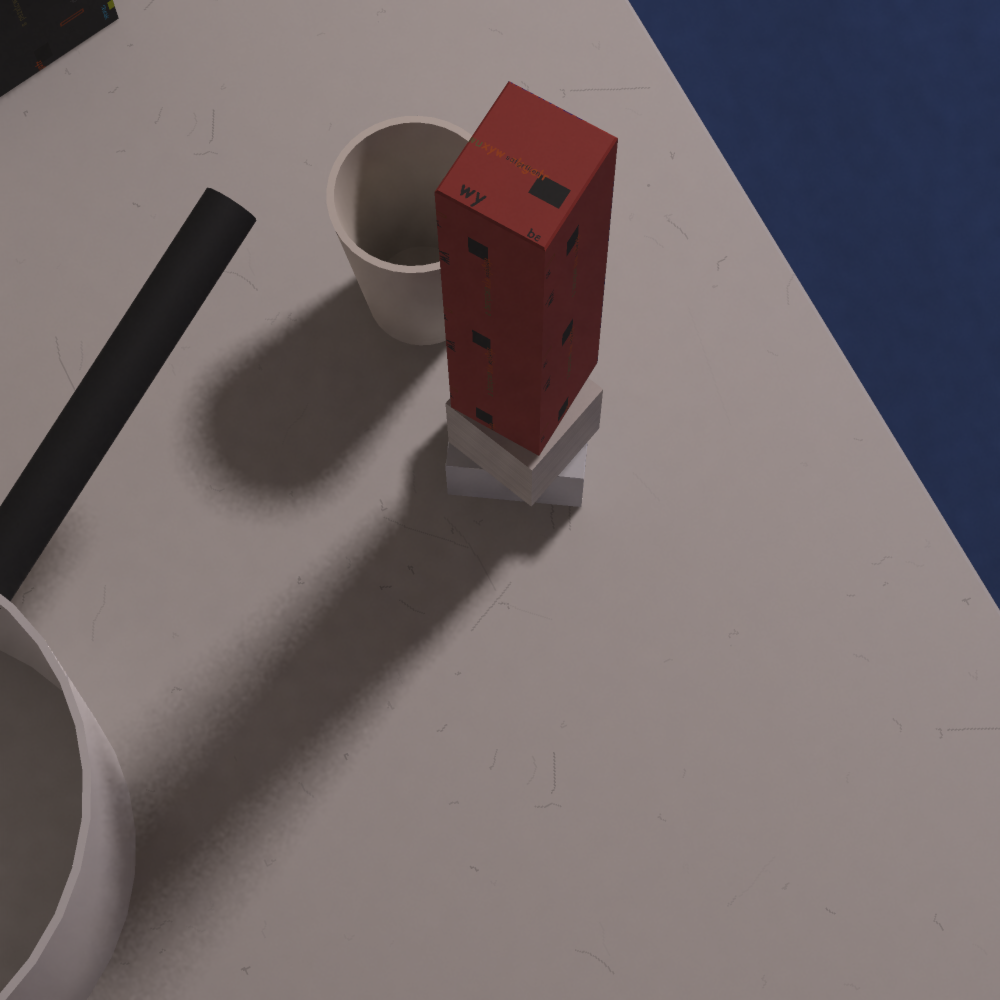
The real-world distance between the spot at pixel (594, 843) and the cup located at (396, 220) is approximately 27 cm.
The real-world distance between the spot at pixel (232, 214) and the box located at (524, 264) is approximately 16 cm.
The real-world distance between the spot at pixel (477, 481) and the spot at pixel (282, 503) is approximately 8 cm.
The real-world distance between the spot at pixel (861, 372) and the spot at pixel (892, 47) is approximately 34 cm.
